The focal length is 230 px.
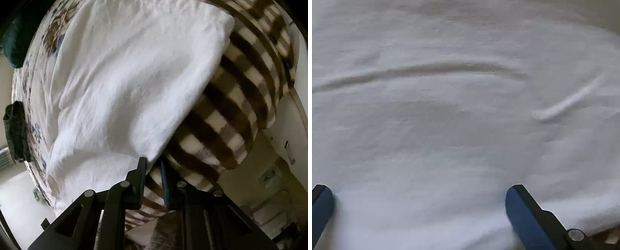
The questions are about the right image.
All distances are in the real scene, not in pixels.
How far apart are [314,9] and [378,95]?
0.069 metres

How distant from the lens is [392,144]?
11.3 cm

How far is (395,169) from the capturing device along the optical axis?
113mm

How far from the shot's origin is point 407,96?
11.1cm

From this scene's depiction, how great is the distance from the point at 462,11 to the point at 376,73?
0.059 metres

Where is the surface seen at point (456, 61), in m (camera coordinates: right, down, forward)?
(-0.004, -0.033, 0.116)

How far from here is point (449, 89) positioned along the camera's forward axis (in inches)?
4.55

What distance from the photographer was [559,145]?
0.131 meters

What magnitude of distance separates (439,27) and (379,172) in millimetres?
84

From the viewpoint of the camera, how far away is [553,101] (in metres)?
0.129

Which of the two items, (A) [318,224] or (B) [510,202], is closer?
(A) [318,224]

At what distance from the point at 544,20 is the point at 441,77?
0.077 metres

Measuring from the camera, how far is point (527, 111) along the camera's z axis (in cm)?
12.6

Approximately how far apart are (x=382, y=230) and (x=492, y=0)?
5.69 inches

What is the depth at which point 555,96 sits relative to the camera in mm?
129

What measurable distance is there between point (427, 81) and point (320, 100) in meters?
0.059

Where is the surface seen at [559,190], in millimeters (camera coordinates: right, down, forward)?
(59, 40, 130)

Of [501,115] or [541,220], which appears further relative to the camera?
[501,115]

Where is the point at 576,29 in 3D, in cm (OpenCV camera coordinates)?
(7.8, -6.3, 13.4)

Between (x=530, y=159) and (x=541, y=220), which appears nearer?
(x=541, y=220)

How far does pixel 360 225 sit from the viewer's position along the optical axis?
0.345 ft
